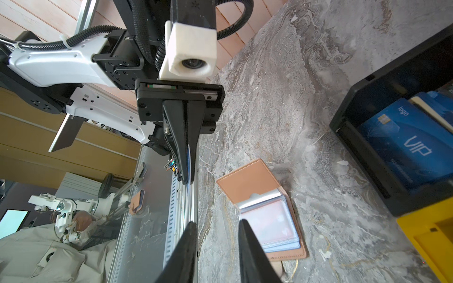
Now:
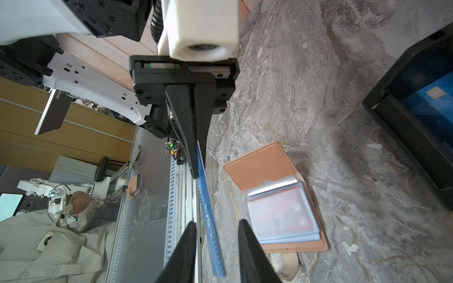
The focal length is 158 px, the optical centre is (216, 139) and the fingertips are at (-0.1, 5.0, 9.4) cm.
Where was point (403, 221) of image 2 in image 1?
[366, 228]
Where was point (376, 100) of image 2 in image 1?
[337, 124]
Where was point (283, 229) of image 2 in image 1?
[269, 238]
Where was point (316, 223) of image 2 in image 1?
[297, 232]
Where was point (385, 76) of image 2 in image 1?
[341, 106]
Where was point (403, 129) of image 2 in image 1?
[359, 149]
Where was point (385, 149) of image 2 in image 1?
[351, 166]
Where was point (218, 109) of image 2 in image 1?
[208, 128]
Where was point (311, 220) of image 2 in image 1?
[292, 229]
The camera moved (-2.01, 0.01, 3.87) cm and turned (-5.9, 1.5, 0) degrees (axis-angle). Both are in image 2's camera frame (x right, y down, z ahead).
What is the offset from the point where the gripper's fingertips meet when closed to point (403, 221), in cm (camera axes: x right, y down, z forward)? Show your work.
Match in image 1: (366, 228)
Lens distortion: small
Without the rotation = (366, 228) rotated by (5.9, -1.5, 0) degrees = (351, 206)
Parallax in x = 351 - 403 = -52 px
Pixels from centre = 351 - 216 = 135 px
Depth = (focal length * move right - pixels from centre * move ahead) / parallax = (158 * (-2.01) - 135 * 3.87) / (-52) = (-317.58 - 522.45) / (-52) = -840.03 / (-52) = 16.2 cm
Right of the camera ≈ 19.2 cm
Down from the camera ≈ 7.9 cm
From the fingertips = (right, down, depth) - fingertips = (19.2, 7.9, 16.2) - (-0.1, 5.0, 9.4) = (19.3, 2.9, 6.8) cm
Would closing now pinch that exact spot? no
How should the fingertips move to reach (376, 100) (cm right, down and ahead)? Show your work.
Match in image 1: (337, 124)
Lens distortion: small
Without the rotation = (337, 124) rotated by (5.9, -1.5, 0) degrees = (332, 108)
Parallax in x = 332 - 376 = -44 px
Pixels from centre = 332 - 216 = 116 px
Depth = (focal length * move right - pixels from centre * move ahead) / parallax = (158 * (-2.01) - 116 * 3.87) / (-44) = (-317.58 - 448.92) / (-44) = -766.5 / (-44) = 17.4 cm
Right of the camera ≈ 17.7 cm
Down from the camera ≈ -4.0 cm
From the fingertips = (right, down, depth) - fingertips = (17.7, -4.0, 17.4) - (-0.1, 5.0, 9.4) = (17.8, -9.0, 8.0) cm
Would closing now pinch that exact spot? no
